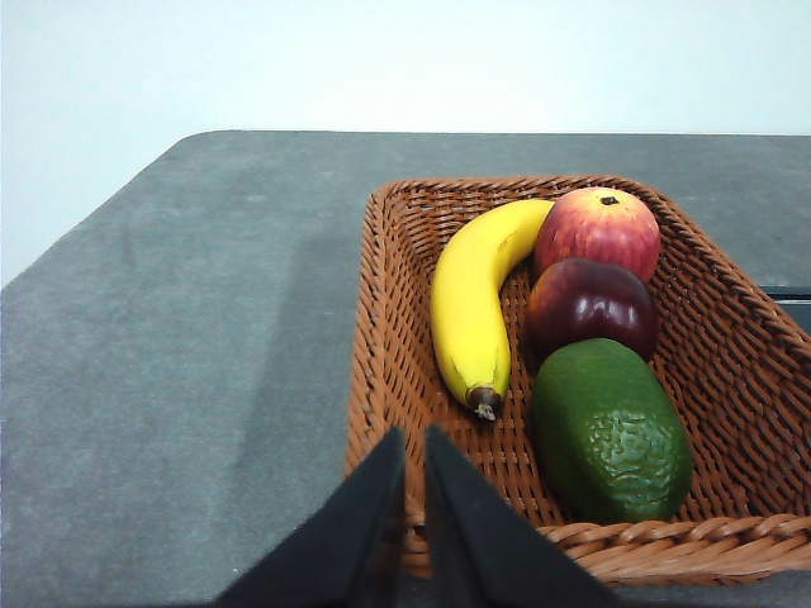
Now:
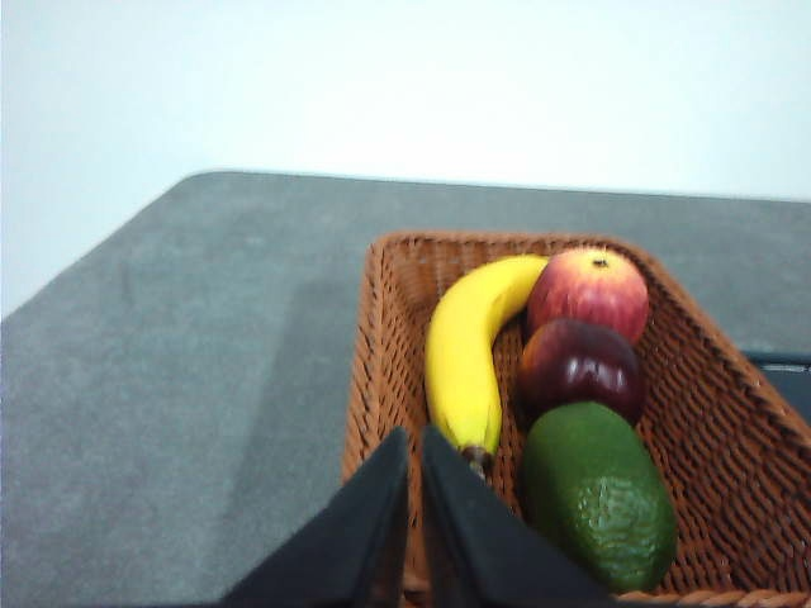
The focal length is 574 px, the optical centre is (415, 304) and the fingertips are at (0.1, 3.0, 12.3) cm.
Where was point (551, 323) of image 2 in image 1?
[560, 263]
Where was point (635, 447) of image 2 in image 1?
[648, 380]
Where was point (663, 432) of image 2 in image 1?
[676, 369]
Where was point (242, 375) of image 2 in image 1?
[248, 330]
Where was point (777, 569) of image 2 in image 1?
[795, 497]
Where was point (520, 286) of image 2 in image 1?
[526, 228]
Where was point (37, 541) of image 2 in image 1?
[50, 496]
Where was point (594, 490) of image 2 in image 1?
[606, 424]
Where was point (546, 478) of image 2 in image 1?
[557, 414]
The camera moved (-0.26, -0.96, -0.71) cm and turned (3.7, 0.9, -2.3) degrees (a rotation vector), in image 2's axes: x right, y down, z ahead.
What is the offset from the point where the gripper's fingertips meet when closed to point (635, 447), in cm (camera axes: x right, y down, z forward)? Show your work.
Match in image 1: (648, 380)
Lens distortion: small
With the camera's turn undone = (648, 380) rotated by (-3.7, -0.9, 2.3) degrees = (636, 427)
Disparity in y = 427 - 447 = -20 px
Pixels from centre = 427 - 304 = 123 px
Depth = (focal length * move down - pixels from centre * move ahead) / disparity = (574 * (-0.96) - 123 * (-0.71)) / (-20) = (-551.04 - (-87.33)) / (-20) = -463.71 / (-20) = 23.2 cm
Right of the camera = (x - centre x) * depth / focal length = (635 - 415) * 23.2 / 574 = 8.9 cm
Down from the camera = (y - centre y) * depth / focal length = (447 - 304) * 23.2 / 574 = 5.8 cm
From the fingertips = (right, down, depth) - fingertips = (8.9, 5.8, 23.2) - (0.1, 3.0, 12.3) = (8.8, 2.8, 10.9) cm
Between the fingers? no
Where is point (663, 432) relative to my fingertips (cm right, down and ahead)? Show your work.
Match in image 1: (676, 369)
Lens distortion: small
With the camera's turn undone = (676, 369) rotated by (-3.7, -0.9, 2.3) degrees = (664, 417)
Disparity in y = 417 - 432 = -15 px
Pixels from centre = 417 - 304 = 113 px
Depth = (focal length * move down - pixels from centre * move ahead) / disparity = (574 * (-0.96) - 113 * (-0.71)) / (-15) = (-551.04 - (-80.23)) / (-15) = -470.81 / (-15) = 31.4 cm
Right of the camera = (x - centre x) * depth / focal length = (663 - 415) * 31.4 / 574 = 13.6 cm
Down from the camera = (y - centre y) * depth / focal length = (432 - 304) * 31.4 / 574 = 7.0 cm
From the fingertips = (right, down, depth) - fingertips = (13.6, 7.0, 31.4) - (0.1, 3.0, 12.3) = (13.5, 4.0, 19.1) cm
Between the fingers? no
